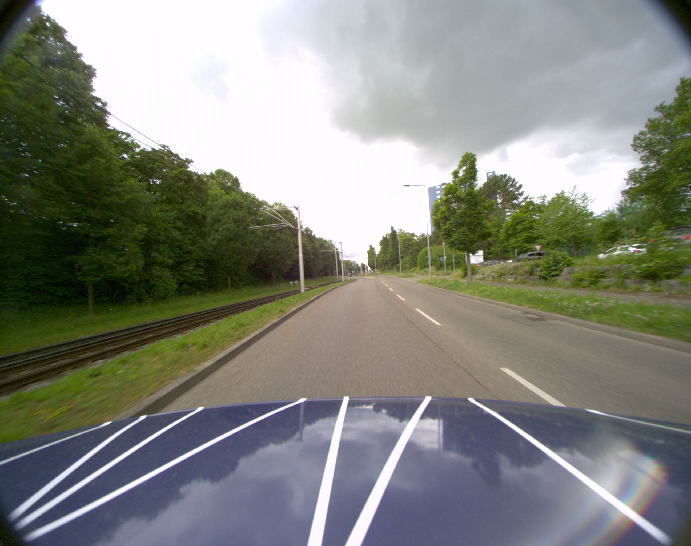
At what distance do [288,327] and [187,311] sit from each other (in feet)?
35.1

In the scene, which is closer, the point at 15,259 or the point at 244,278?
the point at 15,259

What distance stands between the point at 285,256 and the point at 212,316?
22065 millimetres

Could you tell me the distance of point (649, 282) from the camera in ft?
29.8

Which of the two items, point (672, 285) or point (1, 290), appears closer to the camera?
point (672, 285)

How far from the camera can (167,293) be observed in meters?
20.6

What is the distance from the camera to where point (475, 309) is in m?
9.90

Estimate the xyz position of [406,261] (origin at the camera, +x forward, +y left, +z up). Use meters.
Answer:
(75.71, -18.52, 4.52)

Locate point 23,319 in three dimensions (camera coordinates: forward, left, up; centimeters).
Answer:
(1202, 1604, -218)

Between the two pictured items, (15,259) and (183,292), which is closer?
(15,259)

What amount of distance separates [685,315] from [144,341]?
568 inches

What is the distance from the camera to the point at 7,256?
11.4 metres

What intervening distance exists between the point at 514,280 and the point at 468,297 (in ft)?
23.6

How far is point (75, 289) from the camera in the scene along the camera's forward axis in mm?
14282

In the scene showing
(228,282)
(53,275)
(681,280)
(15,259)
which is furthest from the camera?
(228,282)

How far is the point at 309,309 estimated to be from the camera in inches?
441

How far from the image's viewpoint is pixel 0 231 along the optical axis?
10877 millimetres

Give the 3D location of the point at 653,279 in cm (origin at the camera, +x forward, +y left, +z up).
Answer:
(882, -1113, -13)

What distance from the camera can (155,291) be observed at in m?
17.4

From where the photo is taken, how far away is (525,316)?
793 cm

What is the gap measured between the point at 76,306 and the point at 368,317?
1797cm

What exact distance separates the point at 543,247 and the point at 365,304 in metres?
36.1

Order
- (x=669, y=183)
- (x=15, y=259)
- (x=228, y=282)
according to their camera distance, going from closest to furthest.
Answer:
(x=15, y=259), (x=669, y=183), (x=228, y=282)
